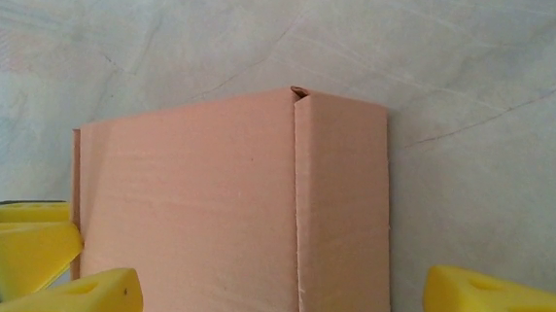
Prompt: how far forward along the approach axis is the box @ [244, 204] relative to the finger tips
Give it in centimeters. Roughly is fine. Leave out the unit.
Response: 2

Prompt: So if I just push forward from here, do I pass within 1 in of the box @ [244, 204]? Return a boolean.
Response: true

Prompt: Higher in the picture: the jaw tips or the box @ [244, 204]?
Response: the box @ [244, 204]

